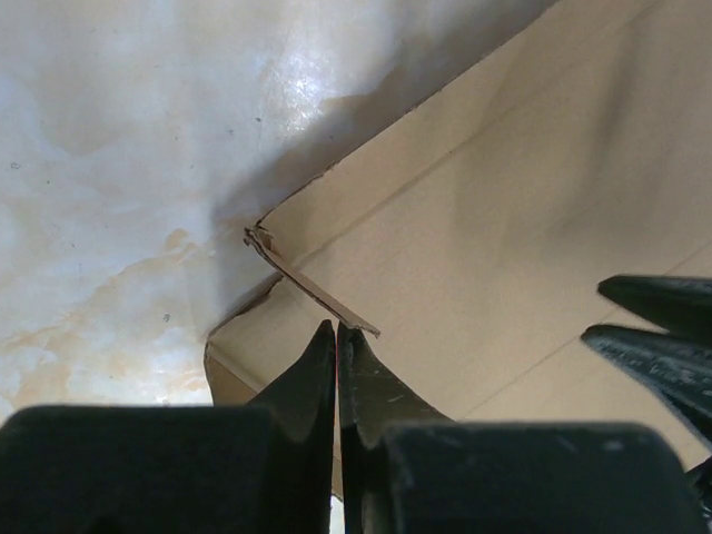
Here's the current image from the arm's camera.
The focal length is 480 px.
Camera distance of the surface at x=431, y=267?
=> 7.1 inches
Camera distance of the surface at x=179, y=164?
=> 5.0 inches
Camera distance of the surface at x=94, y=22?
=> 4.1 inches
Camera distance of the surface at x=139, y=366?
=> 5.8 inches
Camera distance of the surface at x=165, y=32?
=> 4.4 inches
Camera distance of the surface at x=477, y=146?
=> 6.5 inches
